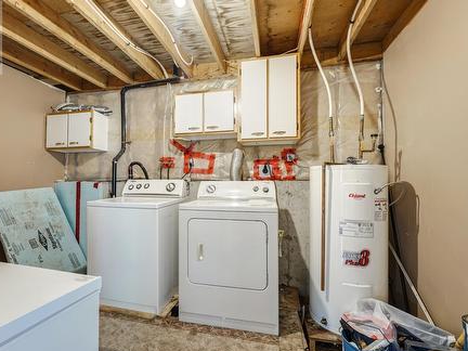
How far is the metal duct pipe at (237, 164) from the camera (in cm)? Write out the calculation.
Endpoints: (238, 148), (235, 180)
True span ≈ 36.1 cm
Span in pixels = √((238 - 235)² + (180 - 148)²) = 32 px
Focal length ≈ 250 px
Distance = focal length · true span / span in pixels = 250 · 36.1 / 32 = 282.0 cm
